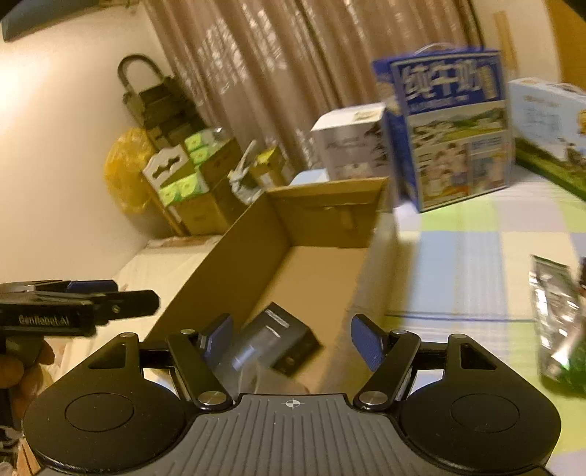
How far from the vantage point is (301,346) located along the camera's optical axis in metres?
0.313

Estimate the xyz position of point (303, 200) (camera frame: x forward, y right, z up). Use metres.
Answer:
(0.428, 0.017, 0.083)

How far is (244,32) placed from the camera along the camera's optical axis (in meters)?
1.183

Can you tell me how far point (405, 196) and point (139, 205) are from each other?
138.5 cm

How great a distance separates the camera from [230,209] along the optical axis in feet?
4.098

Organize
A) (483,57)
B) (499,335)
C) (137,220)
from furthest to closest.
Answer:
(137,220) → (483,57) → (499,335)

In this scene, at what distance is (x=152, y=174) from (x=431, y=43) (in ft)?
5.082

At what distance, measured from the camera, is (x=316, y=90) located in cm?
132.2

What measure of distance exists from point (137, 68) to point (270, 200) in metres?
1.793

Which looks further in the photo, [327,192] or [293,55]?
[293,55]

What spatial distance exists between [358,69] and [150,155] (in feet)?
3.955

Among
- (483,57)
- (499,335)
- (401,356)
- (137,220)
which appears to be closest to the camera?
(401,356)

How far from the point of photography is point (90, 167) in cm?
120.4

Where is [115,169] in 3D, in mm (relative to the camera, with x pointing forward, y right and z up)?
(1206, -953, 450)

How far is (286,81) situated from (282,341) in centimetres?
148.7

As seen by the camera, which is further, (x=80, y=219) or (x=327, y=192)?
(x=80, y=219)

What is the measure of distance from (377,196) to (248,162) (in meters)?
0.934

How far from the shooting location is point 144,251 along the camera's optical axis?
148.9 centimetres

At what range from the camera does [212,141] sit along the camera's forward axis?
1.343 meters

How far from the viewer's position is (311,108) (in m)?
1.435

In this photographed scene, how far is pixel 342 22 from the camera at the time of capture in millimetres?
997

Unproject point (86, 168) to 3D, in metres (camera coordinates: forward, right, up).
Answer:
(1.184, -1.177, 0.483)

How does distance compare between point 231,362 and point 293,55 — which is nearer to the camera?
point 231,362
